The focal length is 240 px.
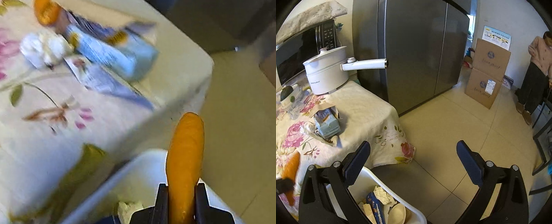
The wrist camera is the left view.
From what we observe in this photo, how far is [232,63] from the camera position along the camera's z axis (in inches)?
40.21

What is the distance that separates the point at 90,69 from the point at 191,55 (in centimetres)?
19.0

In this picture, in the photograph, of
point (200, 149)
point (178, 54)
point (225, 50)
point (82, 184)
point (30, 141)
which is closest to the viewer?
point (200, 149)

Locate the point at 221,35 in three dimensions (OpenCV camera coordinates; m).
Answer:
(0.304, -0.294, 0.822)

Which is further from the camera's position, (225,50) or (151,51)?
(225,50)

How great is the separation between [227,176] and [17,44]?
0.625m

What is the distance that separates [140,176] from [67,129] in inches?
5.68

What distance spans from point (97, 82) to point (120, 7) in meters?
0.190

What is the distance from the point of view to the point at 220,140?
71.3cm

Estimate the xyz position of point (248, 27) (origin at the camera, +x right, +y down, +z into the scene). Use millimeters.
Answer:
(467, -381, 913)

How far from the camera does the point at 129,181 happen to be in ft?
0.945

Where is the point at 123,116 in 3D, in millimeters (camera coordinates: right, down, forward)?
(-15, 4, 239)

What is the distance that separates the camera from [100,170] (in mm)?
229

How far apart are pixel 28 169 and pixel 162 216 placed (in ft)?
0.422

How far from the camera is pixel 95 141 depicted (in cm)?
21.0

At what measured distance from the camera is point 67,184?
190 mm

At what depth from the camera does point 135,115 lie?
246mm

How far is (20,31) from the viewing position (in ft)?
0.839

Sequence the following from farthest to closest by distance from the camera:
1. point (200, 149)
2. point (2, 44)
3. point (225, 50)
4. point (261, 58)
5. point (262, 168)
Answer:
point (261, 58), point (225, 50), point (262, 168), point (2, 44), point (200, 149)

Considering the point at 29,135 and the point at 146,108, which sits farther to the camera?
the point at 146,108

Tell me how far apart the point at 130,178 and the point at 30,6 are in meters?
0.274

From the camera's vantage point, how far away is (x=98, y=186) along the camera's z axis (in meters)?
0.250

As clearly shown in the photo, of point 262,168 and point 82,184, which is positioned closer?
point 82,184
